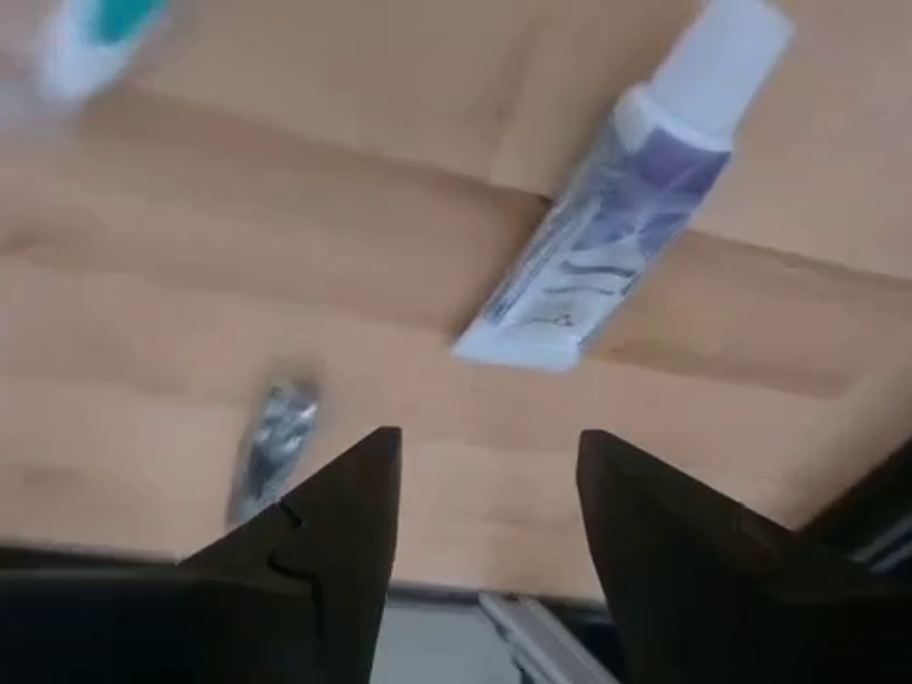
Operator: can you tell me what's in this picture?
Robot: a gripper's two dark fingers reach over a wooden surface with a few small items on it, including a squeeze tube, something shiny and silvery, and a blurry white and teal object.
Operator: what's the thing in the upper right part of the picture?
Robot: it's a small white and purple squeeze tube with a white cap.
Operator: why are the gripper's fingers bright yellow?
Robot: they aren't yellow, the gripper's fingers are black or very dark.
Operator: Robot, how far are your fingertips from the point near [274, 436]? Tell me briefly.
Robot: 4.0 inches.
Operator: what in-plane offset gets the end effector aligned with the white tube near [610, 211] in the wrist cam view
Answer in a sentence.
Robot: Move 1.0 inches right and 1.4 inches up.
